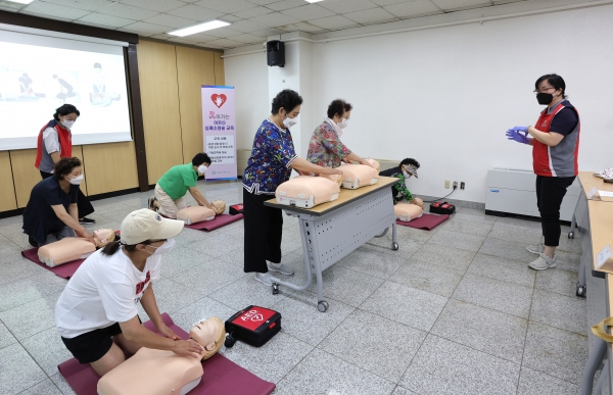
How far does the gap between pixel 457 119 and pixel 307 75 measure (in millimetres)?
2605

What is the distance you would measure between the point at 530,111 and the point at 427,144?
135 centimetres

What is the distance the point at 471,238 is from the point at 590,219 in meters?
1.91

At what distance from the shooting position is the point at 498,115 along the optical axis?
471 centimetres

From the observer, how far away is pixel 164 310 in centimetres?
251

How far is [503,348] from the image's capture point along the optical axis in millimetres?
2086

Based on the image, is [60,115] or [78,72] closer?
[60,115]

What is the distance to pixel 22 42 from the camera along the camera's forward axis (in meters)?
4.70

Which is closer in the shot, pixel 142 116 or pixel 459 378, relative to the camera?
pixel 459 378

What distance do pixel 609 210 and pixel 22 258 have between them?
15.6 ft

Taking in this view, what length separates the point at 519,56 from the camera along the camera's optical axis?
14.6 ft

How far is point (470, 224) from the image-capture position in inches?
174

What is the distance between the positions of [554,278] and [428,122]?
2914 millimetres

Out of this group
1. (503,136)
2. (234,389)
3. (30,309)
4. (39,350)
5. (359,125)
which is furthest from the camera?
(359,125)

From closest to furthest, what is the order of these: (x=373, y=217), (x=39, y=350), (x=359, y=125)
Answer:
(x=39, y=350) < (x=373, y=217) < (x=359, y=125)

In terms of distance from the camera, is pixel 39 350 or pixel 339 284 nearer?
pixel 39 350

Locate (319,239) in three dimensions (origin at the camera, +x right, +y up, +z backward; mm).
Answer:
(91, -298, -2529)

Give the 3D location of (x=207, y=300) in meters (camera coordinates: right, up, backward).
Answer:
(-0.74, -0.77, -2.65)

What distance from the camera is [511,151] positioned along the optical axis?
15.4 feet

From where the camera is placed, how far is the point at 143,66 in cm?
607

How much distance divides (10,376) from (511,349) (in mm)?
2761

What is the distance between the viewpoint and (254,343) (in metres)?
2.10

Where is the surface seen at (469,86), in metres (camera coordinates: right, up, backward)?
(2.22, 1.52, -4.84)
